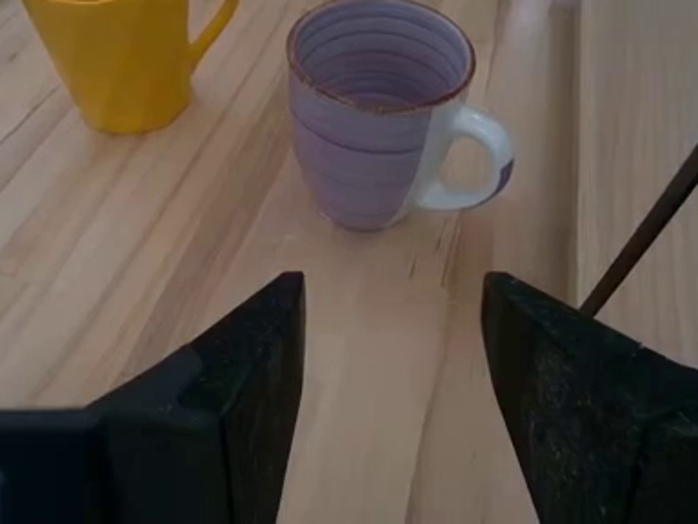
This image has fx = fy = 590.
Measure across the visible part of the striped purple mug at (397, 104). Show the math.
True size ≈ 8.2 cm
Opposite edges: (295, 130), (466, 88)
Size in the image = sqrt((466 - 295)^2 + (130 - 88)^2) = 176 px
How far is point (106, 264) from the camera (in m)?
0.30
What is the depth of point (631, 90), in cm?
36.0
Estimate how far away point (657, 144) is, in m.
0.33
